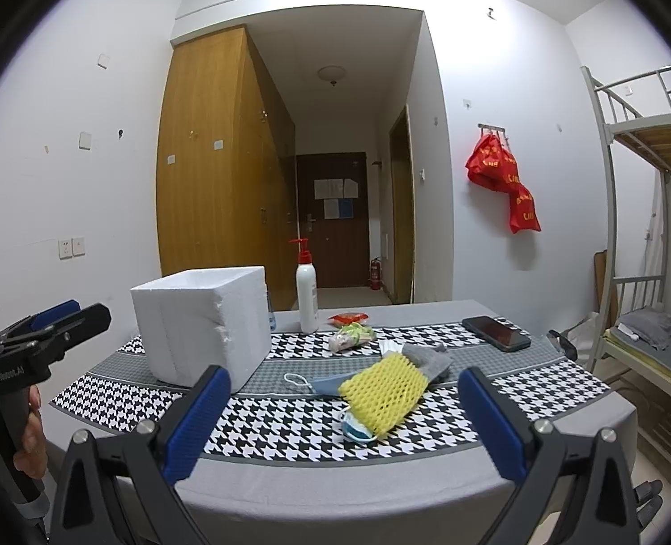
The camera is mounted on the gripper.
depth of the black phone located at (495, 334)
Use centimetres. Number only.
47.2
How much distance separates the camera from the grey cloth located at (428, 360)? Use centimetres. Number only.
36.8
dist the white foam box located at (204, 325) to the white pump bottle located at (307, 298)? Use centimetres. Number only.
26.1
